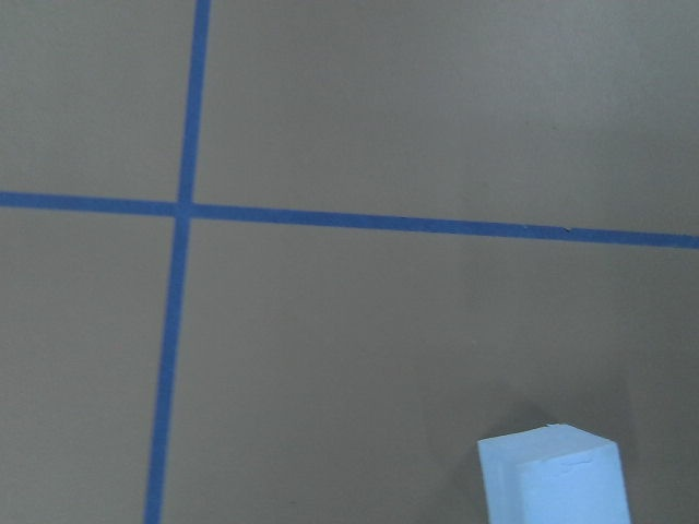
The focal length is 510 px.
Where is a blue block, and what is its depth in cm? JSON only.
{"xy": [554, 474], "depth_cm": 25.8}
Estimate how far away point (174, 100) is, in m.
0.318
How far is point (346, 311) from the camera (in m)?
0.318
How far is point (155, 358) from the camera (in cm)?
30.3
